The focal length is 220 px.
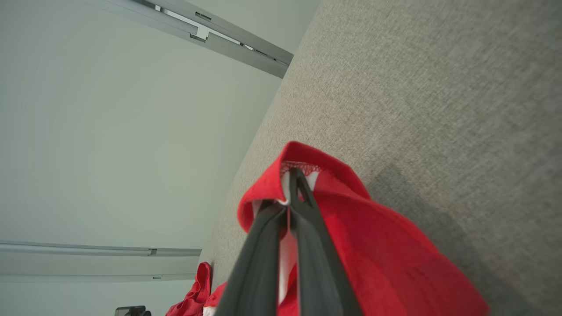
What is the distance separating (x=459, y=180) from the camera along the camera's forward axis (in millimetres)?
97

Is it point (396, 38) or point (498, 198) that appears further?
point (396, 38)

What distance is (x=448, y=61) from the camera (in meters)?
0.11

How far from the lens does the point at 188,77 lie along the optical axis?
1.713ft

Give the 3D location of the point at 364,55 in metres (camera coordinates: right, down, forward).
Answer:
(0.066, -0.080, 0.170)

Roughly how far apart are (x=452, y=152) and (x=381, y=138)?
0.04 meters

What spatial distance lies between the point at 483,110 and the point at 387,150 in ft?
0.16

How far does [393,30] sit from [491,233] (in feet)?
0.45

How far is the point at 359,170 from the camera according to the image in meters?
0.15

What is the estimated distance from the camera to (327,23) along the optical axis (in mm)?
239

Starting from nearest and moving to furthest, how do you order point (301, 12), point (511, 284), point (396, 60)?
point (511, 284)
point (396, 60)
point (301, 12)

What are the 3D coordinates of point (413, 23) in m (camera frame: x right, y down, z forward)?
(0.085, -0.085, 0.135)

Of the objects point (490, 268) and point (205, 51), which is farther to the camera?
point (205, 51)

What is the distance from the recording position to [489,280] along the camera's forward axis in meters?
0.08

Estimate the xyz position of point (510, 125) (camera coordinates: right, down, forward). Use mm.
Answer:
(94, -13, 85)

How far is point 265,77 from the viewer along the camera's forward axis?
560 millimetres

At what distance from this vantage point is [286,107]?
30.0 centimetres

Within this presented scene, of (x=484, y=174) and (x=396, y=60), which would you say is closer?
(x=484, y=174)

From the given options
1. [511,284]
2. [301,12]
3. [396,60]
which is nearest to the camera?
[511,284]

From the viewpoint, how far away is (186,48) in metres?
0.48

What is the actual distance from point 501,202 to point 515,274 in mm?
27

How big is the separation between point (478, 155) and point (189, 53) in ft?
1.80
